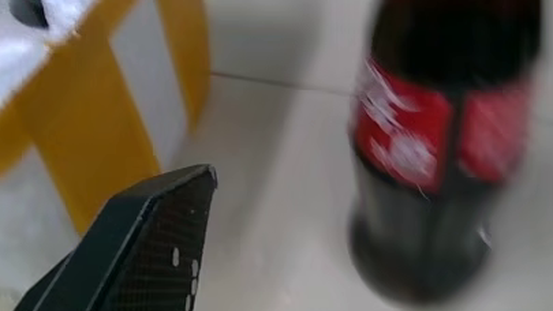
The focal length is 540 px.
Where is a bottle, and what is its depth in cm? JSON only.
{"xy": [444, 87], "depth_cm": 14.4}
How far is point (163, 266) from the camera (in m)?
0.075
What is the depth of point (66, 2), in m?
0.181
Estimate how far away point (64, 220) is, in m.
0.178
